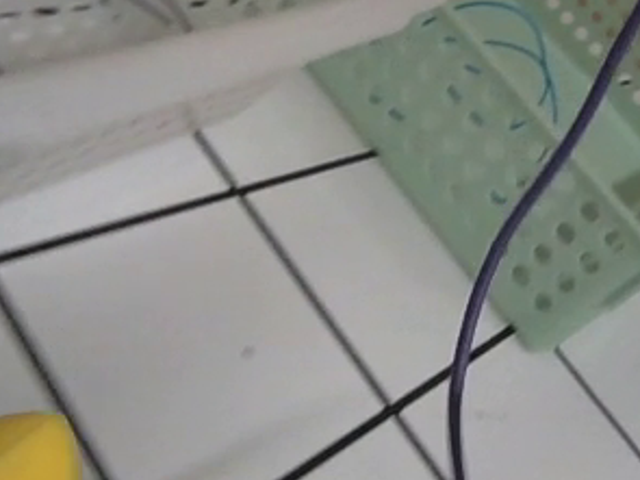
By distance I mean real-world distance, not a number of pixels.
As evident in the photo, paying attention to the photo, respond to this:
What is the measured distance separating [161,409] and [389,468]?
0.079 meters

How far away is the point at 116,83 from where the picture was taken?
0.184 metres

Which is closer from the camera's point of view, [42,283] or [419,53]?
[42,283]

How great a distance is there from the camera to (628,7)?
1.719ft

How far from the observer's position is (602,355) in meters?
0.387

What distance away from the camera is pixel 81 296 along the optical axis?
27.6cm

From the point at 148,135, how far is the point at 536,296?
16.6cm

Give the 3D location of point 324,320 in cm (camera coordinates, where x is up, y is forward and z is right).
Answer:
(-2.8, 31.8, 0.2)

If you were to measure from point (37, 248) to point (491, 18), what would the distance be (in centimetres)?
35.4

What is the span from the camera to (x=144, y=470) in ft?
0.831

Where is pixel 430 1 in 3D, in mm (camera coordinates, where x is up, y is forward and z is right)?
(81, 282, 37)

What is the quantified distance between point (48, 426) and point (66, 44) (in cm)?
26.2

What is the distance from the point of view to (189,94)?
198 millimetres

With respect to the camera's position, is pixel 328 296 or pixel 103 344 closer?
pixel 103 344

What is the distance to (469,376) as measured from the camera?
33.7 cm

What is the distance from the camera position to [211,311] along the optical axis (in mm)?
296

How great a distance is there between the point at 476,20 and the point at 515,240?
0.732 feet

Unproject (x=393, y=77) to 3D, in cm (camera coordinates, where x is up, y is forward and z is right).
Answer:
(7.1, 36.7, 3.2)

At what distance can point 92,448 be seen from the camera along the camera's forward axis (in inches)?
9.85

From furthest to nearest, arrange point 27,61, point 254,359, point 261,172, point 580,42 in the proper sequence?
point 580,42
point 261,172
point 27,61
point 254,359

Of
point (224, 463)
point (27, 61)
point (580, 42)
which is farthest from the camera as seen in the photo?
point (580, 42)

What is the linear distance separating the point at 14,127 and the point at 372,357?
0.182m

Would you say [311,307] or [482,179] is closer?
[311,307]
